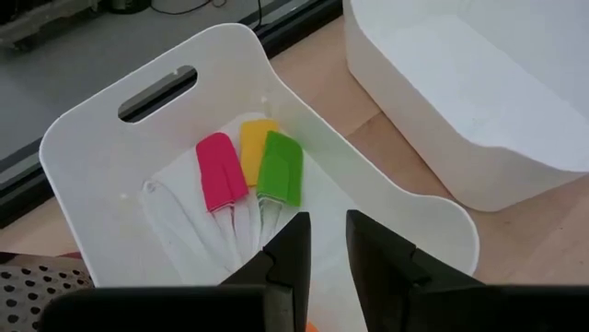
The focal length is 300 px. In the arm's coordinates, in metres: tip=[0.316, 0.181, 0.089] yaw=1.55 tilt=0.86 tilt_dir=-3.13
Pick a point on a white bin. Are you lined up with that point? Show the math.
White bin: pixel (469, 67)
Where the gripper would land if it went straight down: (320, 269)
Gap right in the picture ~ 0.134 m
Gap up in the picture ~ 0.160 m
Picture right, in the arm's axes = (cos(yaw), sin(yaw)) = (cos(1.55), sin(1.55)) = (0.021, 1.000)
Picture up, in the arm's axes = (-sin(yaw), cos(yaw)) = (-1.000, 0.021)
Move = gap right * picture right + gap up * picture up = 0.134 * (0.021, 1.000) + 0.160 * (-1.000, 0.021) = (-0.157, 0.137) m
Target = tip + move = (0.316, 0.181) + (-0.157, 0.137) = (0.159, 0.318) m
Length of the move = sqrt((-0.157)**2 + 0.137**2) = 0.208 m
Lined up (within 0.02 m)? 0.208 >= 0.02, so no
